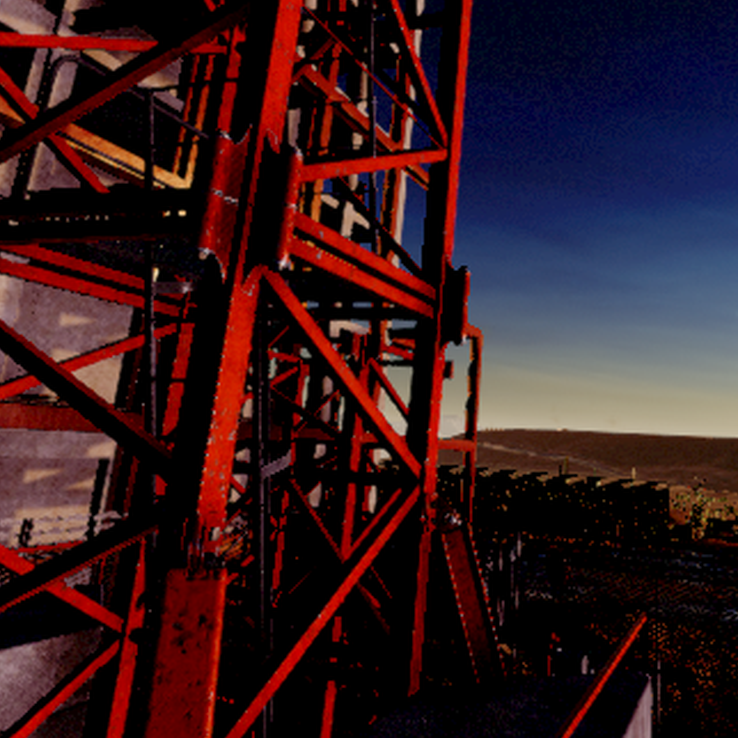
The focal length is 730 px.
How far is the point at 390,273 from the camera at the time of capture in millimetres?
4775

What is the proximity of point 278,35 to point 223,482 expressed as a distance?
2092 mm

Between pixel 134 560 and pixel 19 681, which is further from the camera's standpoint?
pixel 134 560

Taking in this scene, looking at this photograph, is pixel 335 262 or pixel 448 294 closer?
pixel 335 262

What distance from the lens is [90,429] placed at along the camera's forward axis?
12001mm

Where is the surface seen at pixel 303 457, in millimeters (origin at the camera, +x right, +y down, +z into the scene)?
(-1926, 2580, 25216)

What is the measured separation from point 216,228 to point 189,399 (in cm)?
74

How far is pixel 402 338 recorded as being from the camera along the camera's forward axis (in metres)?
28.8

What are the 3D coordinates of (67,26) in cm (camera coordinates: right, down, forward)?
(-625, -721, 1527)

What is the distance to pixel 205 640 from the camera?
2958mm

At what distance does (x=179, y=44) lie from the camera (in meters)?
3.79

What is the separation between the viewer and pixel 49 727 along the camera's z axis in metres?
6.14

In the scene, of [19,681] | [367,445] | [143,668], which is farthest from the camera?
[367,445]

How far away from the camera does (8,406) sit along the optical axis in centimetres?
1078

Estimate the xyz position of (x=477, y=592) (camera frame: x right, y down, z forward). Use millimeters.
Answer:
(797, 1496, 5450)

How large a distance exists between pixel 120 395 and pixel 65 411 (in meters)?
6.88

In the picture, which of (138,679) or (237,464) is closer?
(138,679)

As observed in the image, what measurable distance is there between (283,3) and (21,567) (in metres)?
4.04

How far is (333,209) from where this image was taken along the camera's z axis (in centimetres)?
2592

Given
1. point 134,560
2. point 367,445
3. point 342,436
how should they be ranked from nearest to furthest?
point 134,560 → point 342,436 → point 367,445

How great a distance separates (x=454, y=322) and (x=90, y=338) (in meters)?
18.7

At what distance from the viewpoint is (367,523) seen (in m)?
9.25

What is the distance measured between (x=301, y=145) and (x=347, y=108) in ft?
43.6
